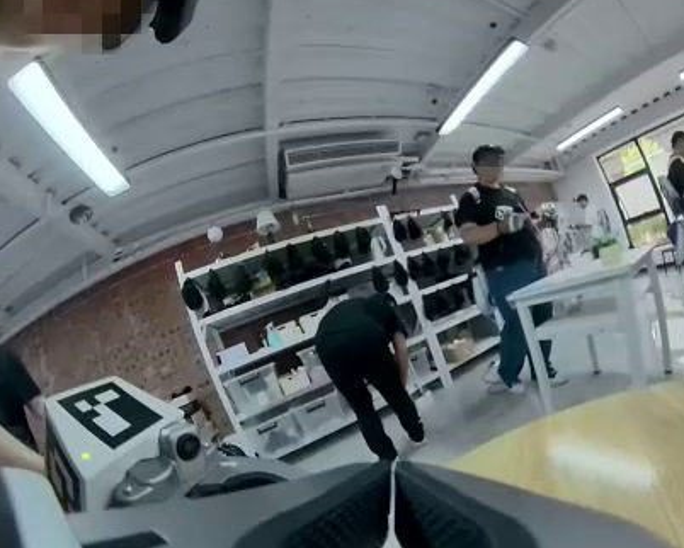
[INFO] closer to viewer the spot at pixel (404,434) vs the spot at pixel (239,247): the spot at pixel (404,434)
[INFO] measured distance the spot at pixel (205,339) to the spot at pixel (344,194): 2.23 m
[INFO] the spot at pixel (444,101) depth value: 2.55 m
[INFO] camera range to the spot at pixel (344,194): 3.24 m
